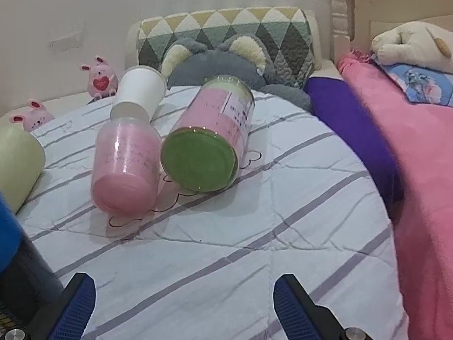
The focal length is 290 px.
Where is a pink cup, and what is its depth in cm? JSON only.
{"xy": [127, 146], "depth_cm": 22.6}
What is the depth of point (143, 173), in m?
0.219
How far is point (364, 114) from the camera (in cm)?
58.8
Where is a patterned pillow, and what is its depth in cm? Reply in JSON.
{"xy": [282, 29], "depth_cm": 82.7}
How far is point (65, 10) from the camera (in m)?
1.074
